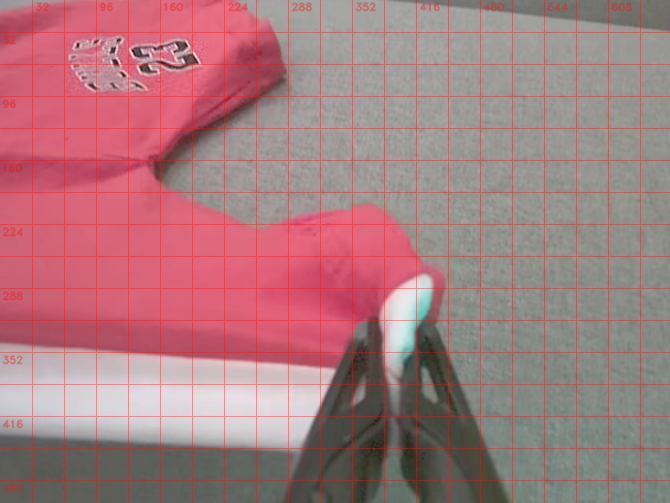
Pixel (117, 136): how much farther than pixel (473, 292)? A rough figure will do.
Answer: approx. 5 cm
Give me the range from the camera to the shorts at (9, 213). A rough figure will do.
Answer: approx. 23 cm
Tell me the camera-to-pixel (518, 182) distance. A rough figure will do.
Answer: approx. 25 cm
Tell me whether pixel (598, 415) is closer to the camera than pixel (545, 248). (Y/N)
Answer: Y
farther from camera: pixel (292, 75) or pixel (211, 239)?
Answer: pixel (292, 75)
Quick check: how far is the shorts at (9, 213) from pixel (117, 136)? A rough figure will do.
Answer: approx. 6 cm
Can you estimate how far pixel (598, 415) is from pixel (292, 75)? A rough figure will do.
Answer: approx. 23 cm
